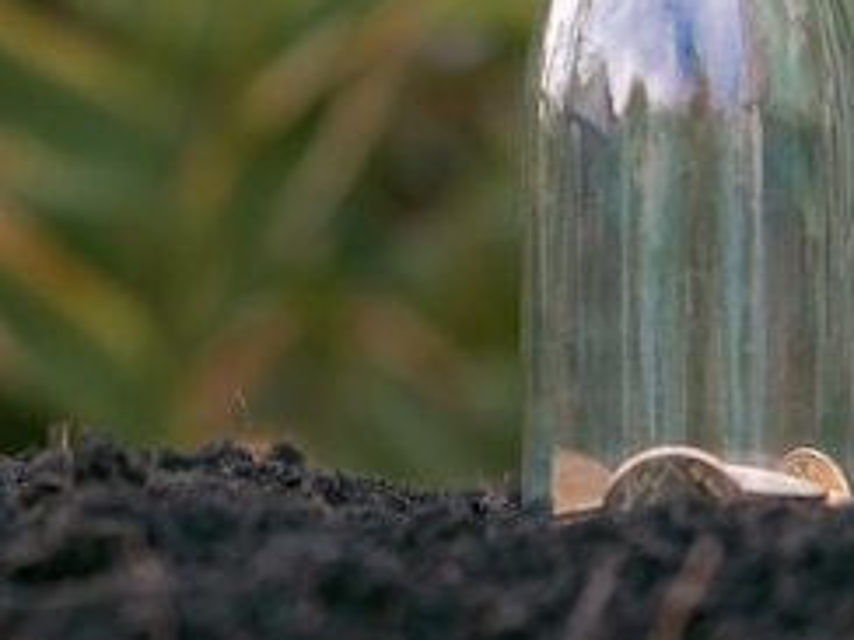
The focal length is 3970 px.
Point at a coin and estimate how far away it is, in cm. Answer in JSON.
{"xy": [670, 480], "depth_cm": 74.8}
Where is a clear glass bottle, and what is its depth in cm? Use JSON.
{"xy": [691, 141], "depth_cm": 74.9}
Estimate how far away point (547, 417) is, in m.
0.767
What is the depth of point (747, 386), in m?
0.758
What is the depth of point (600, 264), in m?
0.758
